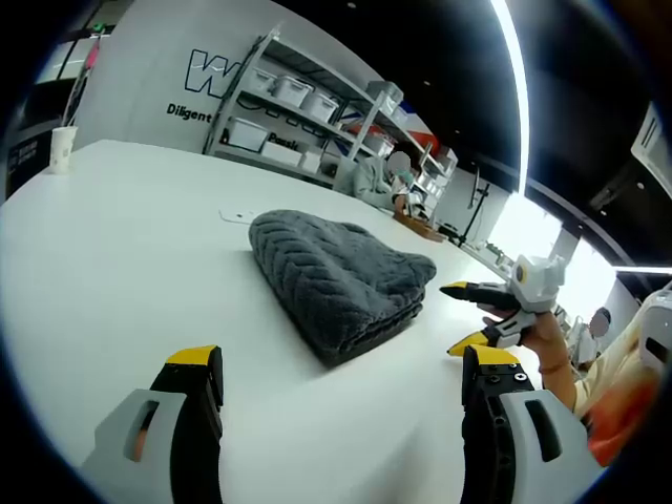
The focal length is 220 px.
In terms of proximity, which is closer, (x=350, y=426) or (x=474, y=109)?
(x=350, y=426)

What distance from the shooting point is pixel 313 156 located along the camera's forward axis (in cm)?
246.9

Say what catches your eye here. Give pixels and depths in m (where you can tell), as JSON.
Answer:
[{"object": "cup", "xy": [63, 147]}, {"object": "folded towel", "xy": [340, 279], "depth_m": 0.193}, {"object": "white bench", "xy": [104, 242]}]

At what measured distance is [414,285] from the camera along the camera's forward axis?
23.4 cm

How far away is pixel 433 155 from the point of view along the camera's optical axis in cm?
473.5

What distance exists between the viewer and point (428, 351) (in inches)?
9.16

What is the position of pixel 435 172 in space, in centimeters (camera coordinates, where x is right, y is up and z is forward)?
(218.6, 182.1, 459.3)

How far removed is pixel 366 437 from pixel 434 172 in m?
5.433

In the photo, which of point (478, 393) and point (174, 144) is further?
point (174, 144)

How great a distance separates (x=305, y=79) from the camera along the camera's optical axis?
6.843ft

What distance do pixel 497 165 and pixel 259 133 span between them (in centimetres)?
510.6

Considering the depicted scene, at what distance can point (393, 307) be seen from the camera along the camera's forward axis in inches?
7.98

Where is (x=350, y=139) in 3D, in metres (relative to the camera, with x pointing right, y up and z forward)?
(0.111, 1.288, 2.325)

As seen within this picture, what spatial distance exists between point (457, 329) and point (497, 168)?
5.750m

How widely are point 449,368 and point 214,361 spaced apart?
0.247 m

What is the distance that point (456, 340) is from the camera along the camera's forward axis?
0.283 meters

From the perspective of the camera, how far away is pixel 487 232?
16.240ft

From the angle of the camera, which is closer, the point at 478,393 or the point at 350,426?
the point at 478,393
